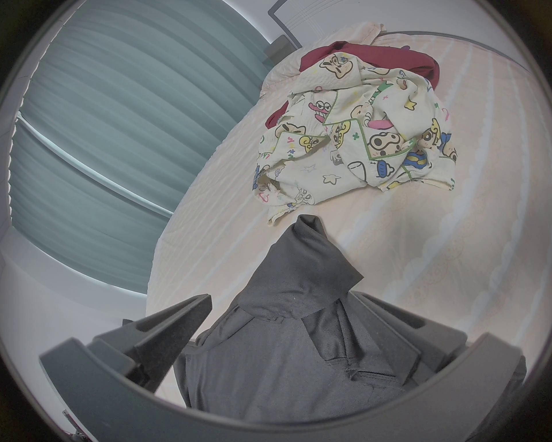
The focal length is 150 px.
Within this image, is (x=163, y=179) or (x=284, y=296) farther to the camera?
(x=163, y=179)

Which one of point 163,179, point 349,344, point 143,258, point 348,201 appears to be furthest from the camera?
point 143,258

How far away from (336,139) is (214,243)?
0.356m

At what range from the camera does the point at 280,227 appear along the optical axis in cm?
24.2

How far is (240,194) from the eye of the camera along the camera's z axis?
385 millimetres

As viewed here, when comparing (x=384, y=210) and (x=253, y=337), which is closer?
(x=384, y=210)

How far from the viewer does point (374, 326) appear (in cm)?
5.8

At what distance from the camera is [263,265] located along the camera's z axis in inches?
7.71

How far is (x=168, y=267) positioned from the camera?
0.603 metres

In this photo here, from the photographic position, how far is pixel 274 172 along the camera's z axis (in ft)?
0.723

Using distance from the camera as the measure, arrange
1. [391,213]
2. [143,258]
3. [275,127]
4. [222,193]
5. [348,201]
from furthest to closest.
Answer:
[143,258], [222,193], [275,127], [348,201], [391,213]

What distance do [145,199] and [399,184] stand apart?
5.540ft

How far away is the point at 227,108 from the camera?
3.380 feet

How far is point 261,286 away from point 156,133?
55.61 inches

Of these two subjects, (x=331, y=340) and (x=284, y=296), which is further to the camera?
(x=284, y=296)

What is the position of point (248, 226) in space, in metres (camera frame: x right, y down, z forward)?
(-0.057, 0.012, 0.304)

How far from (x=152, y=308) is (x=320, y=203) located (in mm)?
988

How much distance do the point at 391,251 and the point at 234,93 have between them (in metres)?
1.449

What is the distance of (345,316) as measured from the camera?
0.124 m

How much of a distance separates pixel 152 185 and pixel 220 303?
1.391 meters

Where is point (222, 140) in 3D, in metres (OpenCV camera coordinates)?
(-0.467, -0.703, 1.166)

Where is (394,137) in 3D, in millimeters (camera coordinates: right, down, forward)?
(123, -86, 117)

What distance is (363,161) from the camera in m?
0.137
